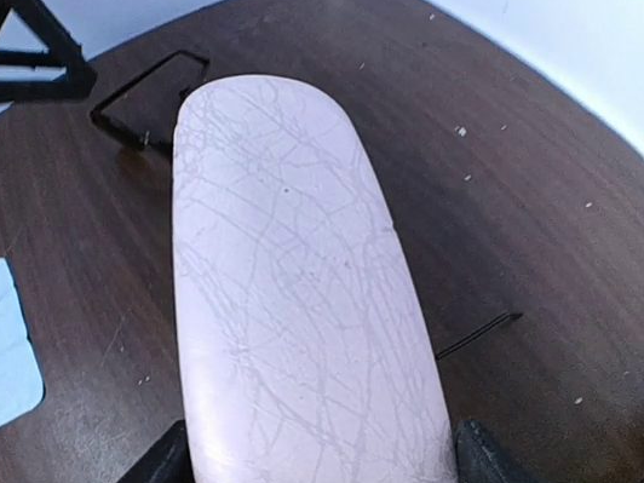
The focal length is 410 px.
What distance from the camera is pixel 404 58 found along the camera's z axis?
41.0 cm

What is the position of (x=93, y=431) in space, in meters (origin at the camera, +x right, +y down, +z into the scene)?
(-0.150, 0.127, 0.223)

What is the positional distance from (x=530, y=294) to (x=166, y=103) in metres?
0.367

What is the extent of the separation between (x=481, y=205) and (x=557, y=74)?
0.255 meters

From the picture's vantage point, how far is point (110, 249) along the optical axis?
0.950 feet

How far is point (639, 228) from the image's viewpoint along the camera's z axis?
31.0cm

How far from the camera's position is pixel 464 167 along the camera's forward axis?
0.336 meters

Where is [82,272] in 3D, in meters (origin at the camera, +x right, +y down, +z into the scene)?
(-0.183, 0.026, 0.279)

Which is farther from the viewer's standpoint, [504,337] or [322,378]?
[504,337]

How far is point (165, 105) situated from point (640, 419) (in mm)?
499

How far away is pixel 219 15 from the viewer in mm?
454

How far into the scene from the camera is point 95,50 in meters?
0.445

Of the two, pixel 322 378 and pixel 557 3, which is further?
pixel 557 3

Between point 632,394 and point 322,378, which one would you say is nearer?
point 322,378

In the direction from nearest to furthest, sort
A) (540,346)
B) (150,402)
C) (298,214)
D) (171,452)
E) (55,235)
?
(171,452), (298,214), (150,402), (540,346), (55,235)

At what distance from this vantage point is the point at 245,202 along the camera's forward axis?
3.94 inches

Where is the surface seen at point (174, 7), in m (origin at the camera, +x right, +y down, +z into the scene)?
(-0.206, -0.324, 0.483)

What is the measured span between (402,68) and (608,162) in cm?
24.2

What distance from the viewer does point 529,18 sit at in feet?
1.347

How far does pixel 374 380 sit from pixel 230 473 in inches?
1.40

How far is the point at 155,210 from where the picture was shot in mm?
309

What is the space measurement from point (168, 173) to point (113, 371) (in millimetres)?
167

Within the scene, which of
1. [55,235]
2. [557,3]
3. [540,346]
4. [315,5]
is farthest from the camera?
[315,5]
